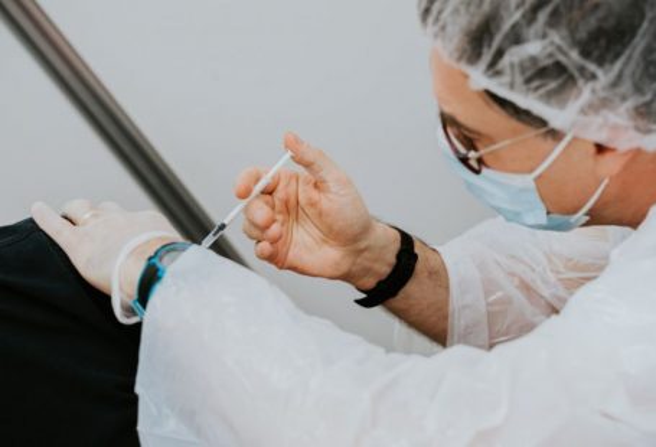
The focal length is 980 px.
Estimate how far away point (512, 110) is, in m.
0.807
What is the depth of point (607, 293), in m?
0.766
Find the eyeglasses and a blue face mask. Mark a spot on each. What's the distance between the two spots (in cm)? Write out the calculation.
Eyeglasses: pixel (475, 153), depth ≈ 86.8 cm
Blue face mask: pixel (519, 192), depth ≈ 87.2 cm
Gap across the image ≈ 5.3 cm
Depth gap = 87.2 − 86.8 = 0.4 cm
Distance = √(gap across the image² + depth gap²) = √(5.3² + 0.4²) = 5.3 cm
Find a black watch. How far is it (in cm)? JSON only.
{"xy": [156, 273], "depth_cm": 79.6}
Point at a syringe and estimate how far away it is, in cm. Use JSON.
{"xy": [245, 202], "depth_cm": 89.1}
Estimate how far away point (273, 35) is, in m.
1.036
